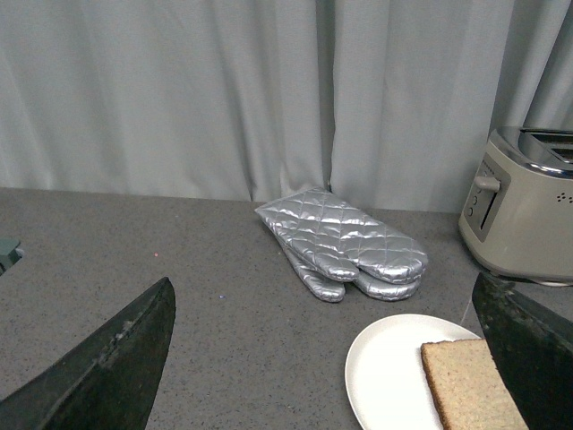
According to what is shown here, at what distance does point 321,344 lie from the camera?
16.93 inches

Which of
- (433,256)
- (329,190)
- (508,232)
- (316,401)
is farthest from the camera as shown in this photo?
(329,190)

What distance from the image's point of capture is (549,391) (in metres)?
0.074

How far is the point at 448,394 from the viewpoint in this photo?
364 mm

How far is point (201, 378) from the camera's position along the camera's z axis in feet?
1.267

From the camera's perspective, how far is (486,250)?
52.8 cm

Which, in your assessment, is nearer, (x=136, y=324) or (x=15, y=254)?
(x=136, y=324)

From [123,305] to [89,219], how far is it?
0.817 ft

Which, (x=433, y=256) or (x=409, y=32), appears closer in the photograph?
(x=409, y=32)

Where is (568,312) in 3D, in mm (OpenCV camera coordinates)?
(391, 127, 489)

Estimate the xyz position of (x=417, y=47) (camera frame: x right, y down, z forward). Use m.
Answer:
(0.200, -0.262, 0.538)

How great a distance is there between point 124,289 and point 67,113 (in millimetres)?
362

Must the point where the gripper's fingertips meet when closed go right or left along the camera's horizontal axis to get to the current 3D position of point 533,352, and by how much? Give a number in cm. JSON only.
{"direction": "right", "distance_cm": 4.3}

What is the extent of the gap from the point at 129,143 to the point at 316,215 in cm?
37.3

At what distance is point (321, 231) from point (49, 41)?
53.5cm

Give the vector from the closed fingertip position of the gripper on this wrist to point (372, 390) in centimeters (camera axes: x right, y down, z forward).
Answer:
(8.2, 16.3, 27.8)

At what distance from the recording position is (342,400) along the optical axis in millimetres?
371

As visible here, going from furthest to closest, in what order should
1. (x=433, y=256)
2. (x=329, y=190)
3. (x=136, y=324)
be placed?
(x=329, y=190), (x=433, y=256), (x=136, y=324)

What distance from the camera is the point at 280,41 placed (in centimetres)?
53.5

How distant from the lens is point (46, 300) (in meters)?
0.473

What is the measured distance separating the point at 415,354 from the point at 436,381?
0.046m

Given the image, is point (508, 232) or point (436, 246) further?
point (436, 246)

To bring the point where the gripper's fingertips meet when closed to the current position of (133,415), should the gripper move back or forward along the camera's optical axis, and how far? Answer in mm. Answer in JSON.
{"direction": "back", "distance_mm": 24}

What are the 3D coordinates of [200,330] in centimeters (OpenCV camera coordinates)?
(-10.6, 13.5, 44.1)

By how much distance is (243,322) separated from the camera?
1.486 ft

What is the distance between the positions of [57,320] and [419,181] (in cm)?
61.0

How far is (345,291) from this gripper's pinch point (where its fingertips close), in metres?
0.424
